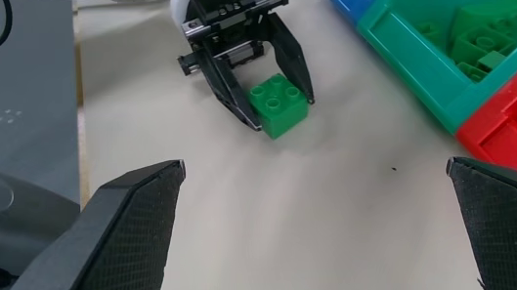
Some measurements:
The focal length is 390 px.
the green block at x=278, y=103 grasp width = 3.1 cm
range to the green block at x=278, y=103 = 24.7 cm
